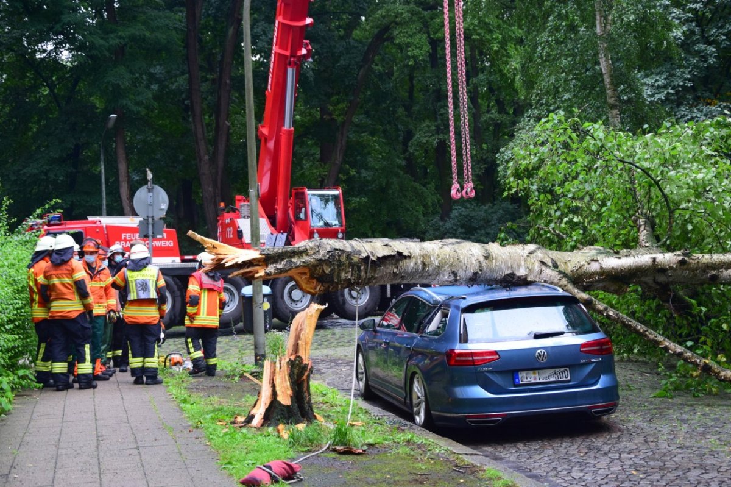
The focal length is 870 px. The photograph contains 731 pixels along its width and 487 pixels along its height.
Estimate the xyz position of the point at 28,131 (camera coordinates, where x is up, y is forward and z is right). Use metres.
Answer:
(4.39, 34.28, -13.25)

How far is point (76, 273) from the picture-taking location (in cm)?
1078

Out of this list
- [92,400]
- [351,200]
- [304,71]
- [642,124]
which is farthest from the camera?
[351,200]

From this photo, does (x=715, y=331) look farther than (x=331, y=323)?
No

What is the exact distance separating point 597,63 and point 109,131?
19729 millimetres

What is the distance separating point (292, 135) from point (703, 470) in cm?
1367

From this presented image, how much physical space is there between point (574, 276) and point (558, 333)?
836 millimetres

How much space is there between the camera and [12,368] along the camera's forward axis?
10695mm

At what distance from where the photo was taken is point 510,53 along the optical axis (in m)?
33.1

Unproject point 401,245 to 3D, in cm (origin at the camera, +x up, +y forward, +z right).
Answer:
(-2, 762, 31)

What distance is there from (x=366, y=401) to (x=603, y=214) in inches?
158

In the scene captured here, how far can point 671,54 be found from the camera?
65.1ft

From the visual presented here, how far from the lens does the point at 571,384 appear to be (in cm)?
808

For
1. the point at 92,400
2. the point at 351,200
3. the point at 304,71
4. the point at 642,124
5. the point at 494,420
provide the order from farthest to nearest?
1. the point at 351,200
2. the point at 304,71
3. the point at 642,124
4. the point at 92,400
5. the point at 494,420

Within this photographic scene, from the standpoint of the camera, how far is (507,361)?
7.93 meters

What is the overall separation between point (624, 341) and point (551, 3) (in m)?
11.0

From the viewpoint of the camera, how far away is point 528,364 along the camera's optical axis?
26.1 feet

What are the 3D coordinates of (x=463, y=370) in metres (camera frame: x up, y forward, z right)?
(-1.16, 7.91, 0.89)

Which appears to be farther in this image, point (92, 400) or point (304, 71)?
point (304, 71)

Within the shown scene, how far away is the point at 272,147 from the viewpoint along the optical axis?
63.6 feet

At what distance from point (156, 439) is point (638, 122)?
15812 millimetres

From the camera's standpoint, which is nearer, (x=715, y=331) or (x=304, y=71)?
(x=715, y=331)

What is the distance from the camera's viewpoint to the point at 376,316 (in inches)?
831
